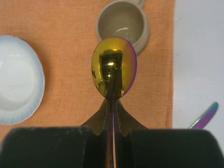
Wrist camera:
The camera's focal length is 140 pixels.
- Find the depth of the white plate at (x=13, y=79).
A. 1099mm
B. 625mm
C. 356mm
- C
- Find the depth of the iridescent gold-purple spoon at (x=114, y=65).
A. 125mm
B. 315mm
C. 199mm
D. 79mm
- A
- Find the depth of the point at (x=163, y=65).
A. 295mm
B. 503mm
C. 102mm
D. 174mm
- A
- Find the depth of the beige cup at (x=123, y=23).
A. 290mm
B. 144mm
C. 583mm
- A
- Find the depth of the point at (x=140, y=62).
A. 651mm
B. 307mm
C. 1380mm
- B
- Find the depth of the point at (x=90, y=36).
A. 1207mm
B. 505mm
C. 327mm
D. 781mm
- C
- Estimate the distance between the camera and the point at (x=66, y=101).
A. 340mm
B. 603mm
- A
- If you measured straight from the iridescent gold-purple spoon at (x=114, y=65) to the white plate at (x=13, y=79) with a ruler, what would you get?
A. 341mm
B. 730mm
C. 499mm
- A
